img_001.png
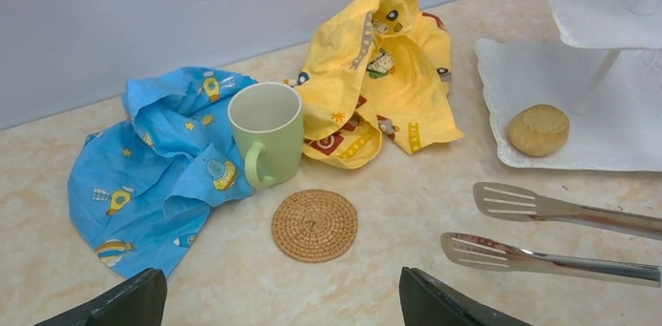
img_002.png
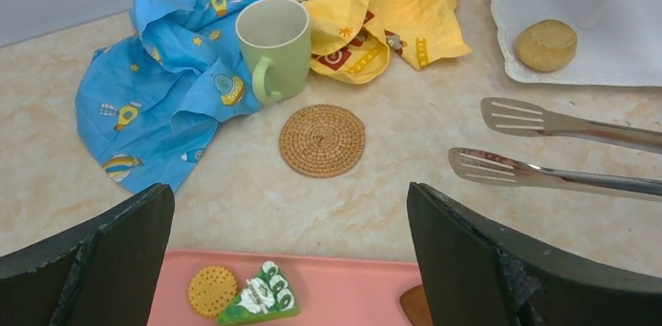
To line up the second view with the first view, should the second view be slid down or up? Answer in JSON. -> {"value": "down"}
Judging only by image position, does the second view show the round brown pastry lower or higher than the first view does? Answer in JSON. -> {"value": "higher"}
